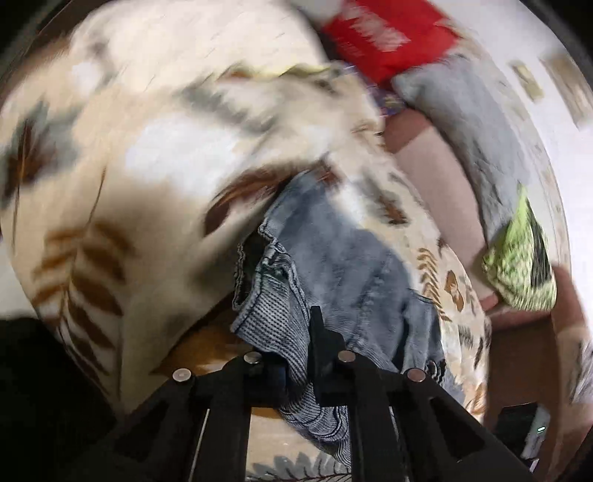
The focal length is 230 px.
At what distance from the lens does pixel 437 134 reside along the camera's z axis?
19.45 inches

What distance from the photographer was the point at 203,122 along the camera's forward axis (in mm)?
173

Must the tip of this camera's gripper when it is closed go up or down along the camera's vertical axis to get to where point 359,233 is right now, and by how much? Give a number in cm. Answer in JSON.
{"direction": "up", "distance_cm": 5.4}

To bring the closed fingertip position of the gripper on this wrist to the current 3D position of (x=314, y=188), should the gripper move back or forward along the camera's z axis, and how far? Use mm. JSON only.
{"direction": "forward", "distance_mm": 57}

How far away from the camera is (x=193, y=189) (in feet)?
0.478

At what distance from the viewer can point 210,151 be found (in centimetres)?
16.5

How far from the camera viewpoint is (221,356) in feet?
0.403

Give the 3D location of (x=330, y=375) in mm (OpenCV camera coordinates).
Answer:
(13, 45, 76)

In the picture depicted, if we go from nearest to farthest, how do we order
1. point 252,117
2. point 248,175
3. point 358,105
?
point 248,175
point 252,117
point 358,105

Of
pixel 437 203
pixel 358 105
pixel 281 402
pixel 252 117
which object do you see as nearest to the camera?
pixel 281 402

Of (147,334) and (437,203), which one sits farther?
(437,203)

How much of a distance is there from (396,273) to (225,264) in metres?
0.151

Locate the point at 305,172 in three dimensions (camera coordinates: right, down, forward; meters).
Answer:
(0.009, -0.072, 0.192)

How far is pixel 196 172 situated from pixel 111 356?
0.138 metres

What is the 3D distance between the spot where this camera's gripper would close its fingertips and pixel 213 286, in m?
0.053

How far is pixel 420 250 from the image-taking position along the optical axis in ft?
1.271

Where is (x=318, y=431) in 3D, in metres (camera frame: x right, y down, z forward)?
(0.014, 0.109, 0.110)

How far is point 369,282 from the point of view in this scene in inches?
6.93

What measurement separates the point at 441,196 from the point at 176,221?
67.9cm

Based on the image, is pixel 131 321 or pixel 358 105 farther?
pixel 358 105

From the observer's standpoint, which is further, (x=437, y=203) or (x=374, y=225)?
(x=437, y=203)

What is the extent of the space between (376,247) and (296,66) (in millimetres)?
361

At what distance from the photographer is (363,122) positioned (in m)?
0.414

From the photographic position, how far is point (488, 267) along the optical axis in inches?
21.11

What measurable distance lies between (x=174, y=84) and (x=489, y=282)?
0.956m

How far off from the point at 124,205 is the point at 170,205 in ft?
0.106

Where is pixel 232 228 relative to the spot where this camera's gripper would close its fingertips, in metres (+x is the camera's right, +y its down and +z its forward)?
(-0.041, -0.052, 0.015)
